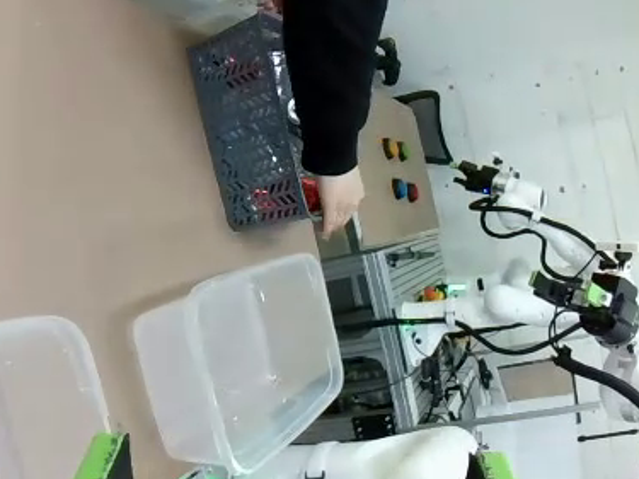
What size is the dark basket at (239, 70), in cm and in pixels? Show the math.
True size ≈ 27.5 cm
Edge pixels: (232, 27), (265, 224)
Size in the image = sqrt((265 - 232)^2 + (224 - 27)^2) = 200 px
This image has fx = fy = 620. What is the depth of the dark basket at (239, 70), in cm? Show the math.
Distance from the camera = focal length * true size / size in the image = 620 * 27.5 / 200 = 85.2 cm
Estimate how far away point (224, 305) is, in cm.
83.3
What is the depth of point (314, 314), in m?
1.063
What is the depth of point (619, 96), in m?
3.027
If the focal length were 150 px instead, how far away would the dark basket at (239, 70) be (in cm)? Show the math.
Distance from the camera = focal length * true size / size in the image = 150 * 27.5 / 200 = 20.6 cm
